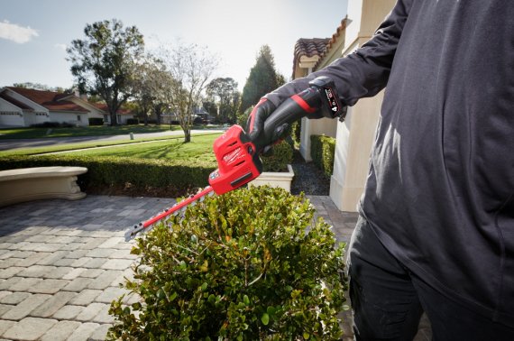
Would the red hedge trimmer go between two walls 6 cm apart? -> no
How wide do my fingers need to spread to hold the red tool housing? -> 9 cm
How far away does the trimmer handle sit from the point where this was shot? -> 44 cm
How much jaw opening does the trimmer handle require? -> 4 cm
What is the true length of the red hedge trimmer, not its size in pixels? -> 49 cm
